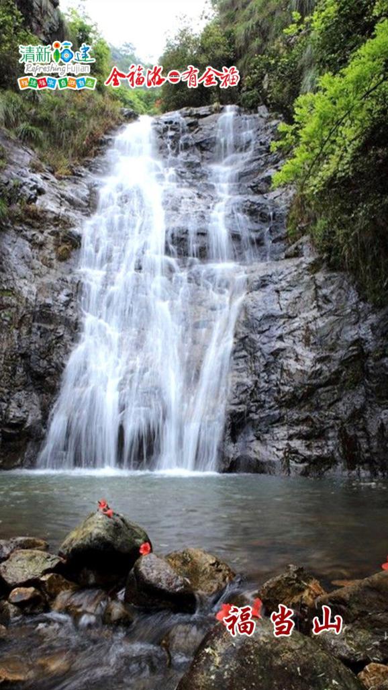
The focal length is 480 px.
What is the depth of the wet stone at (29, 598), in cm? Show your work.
Endpoints: (7, 600), (45, 600)
Real size ≈ 26.7 cm
Size in the image = 45 - 7 = 38 px
Distance from the camera = focal length × real size / size in the image = 480 × 26.7 / 38 = 337.3 cm
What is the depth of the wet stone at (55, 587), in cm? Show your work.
Endpoints: (45, 594), (73, 582)
Real size ≈ 22.1 cm
Size in the image = √((73 - 45)² + (594 - 582)²) = 30 px
Distance from the camera = focal length × real size / size in the image = 480 × 22.1 / 30 = 353.6 cm
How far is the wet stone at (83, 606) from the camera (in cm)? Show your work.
Endpoints: (51, 606), (107, 603)
Real size ≈ 39.2 cm
Size in the image = √((107 - 51)² + (606 - 603)²) = 56 px
Distance from the camera = focal length × real size / size in the image = 480 × 39.2 / 56 = 336.0 cm
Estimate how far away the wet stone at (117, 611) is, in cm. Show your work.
Endpoints: (102, 617), (132, 618)
Real size ≈ 20.4 cm
Size in the image = √((132 - 102)² + (618 - 617)²) = 30 px
Distance from the camera = focal length × real size / size in the image = 480 × 20.4 / 30 = 326.4 cm
